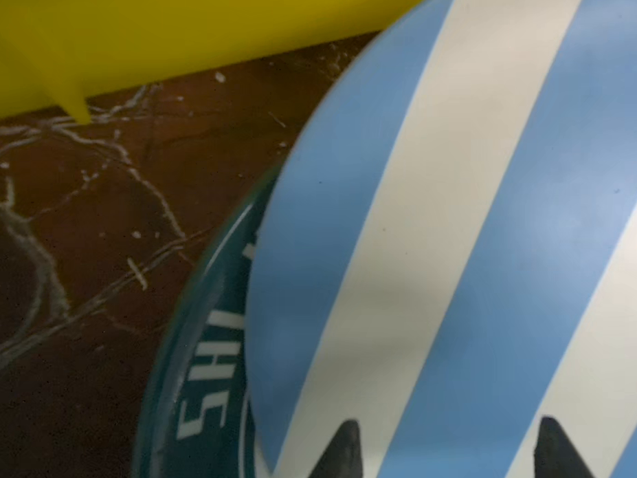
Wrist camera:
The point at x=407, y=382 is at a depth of 129 mm.
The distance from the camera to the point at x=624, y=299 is 110 mm.
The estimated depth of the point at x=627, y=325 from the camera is 111 mm.
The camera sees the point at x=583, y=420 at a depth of 120 mm.
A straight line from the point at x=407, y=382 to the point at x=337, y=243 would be 41 mm long.
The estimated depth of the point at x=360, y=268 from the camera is 123 mm.
